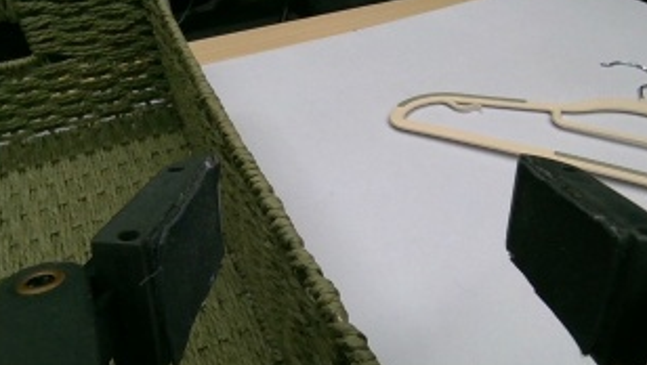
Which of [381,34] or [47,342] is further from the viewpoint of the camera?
[381,34]

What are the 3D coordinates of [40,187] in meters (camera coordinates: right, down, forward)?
(-0.201, 0.004, 0.330)

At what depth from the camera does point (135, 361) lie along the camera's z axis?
76 millimetres

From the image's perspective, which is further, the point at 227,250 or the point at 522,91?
the point at 522,91

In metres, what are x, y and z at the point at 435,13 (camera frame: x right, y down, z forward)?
(0.142, -0.213, 0.570)

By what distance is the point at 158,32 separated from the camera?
0.320m

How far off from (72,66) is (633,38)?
0.586 metres

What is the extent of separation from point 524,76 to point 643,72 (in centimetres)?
13.3

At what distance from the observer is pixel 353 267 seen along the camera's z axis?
0.284 metres

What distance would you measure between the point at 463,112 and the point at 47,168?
1.121ft

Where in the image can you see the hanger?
(629,114)

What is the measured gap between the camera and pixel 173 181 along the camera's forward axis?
0.303 feet

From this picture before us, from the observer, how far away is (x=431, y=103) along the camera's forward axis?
419mm

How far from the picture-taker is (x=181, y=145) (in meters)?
0.363

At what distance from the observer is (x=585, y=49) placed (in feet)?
1.640

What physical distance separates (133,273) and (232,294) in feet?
0.651

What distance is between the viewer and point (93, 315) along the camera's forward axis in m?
0.063
